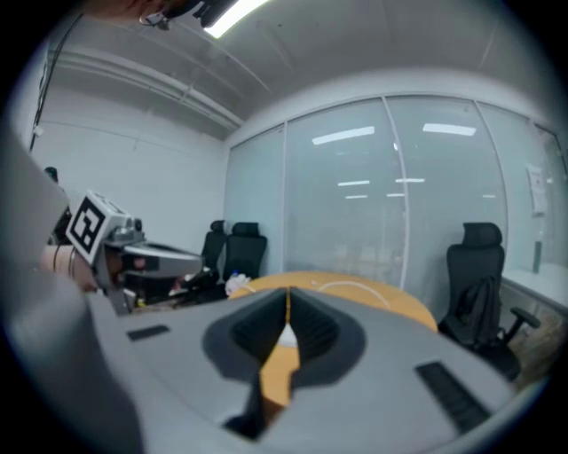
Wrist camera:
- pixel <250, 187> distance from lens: 1.6 m
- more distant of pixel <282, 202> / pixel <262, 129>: pixel <262, 129>
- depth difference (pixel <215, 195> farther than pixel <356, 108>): 1.0 m
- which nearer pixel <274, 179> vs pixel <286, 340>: pixel <286, 340>
